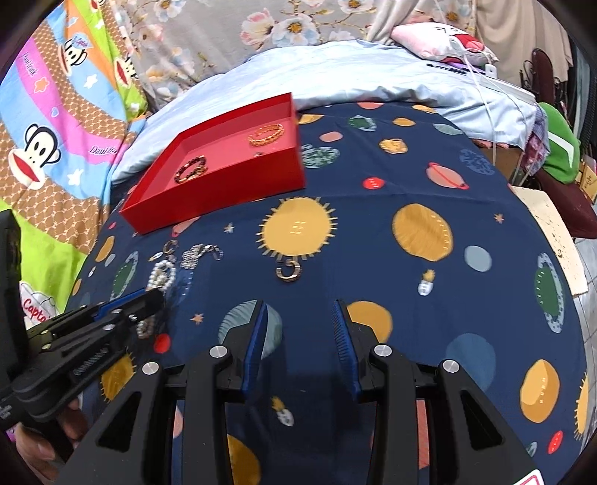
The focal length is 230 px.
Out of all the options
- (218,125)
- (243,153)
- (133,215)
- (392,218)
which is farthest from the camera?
(218,125)

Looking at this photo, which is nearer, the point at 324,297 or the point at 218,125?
the point at 324,297

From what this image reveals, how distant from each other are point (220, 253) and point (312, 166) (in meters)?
0.140

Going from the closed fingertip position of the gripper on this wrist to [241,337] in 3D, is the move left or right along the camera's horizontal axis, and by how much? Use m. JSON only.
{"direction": "left", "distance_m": 0.024}

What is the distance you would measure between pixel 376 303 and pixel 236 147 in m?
0.323

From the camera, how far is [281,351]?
0.467ft

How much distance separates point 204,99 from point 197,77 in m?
0.485

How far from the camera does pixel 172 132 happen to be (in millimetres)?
442

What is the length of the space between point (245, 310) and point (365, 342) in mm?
104

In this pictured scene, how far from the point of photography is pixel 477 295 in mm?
126

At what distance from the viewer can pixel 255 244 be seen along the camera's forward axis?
20.3cm

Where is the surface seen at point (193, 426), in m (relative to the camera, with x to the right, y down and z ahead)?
(-0.028, 0.045, 0.042)

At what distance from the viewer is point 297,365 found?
0.134 meters

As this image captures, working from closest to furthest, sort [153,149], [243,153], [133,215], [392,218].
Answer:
[392,218]
[133,215]
[243,153]
[153,149]

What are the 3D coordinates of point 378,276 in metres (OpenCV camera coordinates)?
(0.056, 0.018, 0.157)

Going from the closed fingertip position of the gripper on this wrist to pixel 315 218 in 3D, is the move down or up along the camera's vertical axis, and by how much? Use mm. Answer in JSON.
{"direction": "up", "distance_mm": 65}

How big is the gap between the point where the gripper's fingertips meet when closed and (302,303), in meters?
0.030

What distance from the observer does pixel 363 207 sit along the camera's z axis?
197 millimetres

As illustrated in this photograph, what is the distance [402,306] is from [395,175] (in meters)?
0.140

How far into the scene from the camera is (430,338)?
0.121 m

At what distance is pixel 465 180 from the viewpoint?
19.0 centimetres

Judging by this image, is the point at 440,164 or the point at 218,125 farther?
the point at 218,125

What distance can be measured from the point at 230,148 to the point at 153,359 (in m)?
0.331

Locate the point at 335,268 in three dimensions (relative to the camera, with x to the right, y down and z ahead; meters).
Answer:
(0.026, 0.012, 0.170)

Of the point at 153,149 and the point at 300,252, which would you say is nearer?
the point at 300,252

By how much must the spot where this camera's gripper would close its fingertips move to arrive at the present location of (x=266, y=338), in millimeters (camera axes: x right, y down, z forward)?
(-24, 23, 21)

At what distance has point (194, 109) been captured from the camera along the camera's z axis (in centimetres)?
52.6
